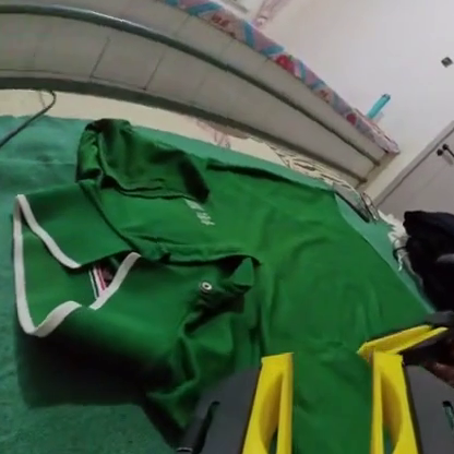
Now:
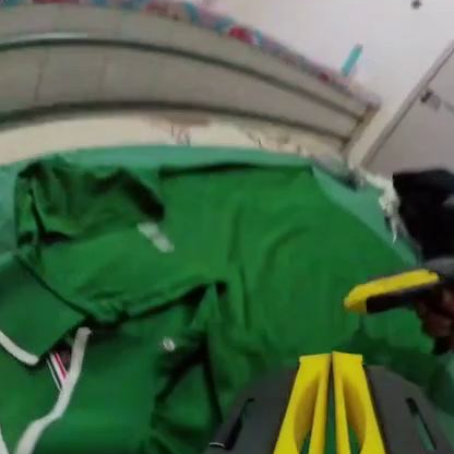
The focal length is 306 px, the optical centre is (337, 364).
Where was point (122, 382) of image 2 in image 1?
[159, 304]
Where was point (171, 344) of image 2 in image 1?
[209, 287]
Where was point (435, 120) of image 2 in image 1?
[448, 173]
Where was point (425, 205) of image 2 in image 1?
[430, 244]
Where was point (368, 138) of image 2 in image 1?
[383, 180]
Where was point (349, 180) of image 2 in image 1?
[364, 213]
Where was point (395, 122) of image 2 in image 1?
[410, 169]
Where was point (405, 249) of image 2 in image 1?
[409, 279]
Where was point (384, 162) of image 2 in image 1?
[396, 203]
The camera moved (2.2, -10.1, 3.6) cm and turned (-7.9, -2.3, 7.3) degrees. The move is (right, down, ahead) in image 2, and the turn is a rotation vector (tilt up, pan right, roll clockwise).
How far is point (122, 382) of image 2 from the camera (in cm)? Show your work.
Same point in image 1: (159, 304)
Lens distortion: too large to triangulate
Estimated depth ≈ 26.3 cm
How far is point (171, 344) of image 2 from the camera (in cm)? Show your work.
Same point in image 1: (209, 287)
Lens distortion: too large to triangulate
Estimated depth ≈ 31.4 cm
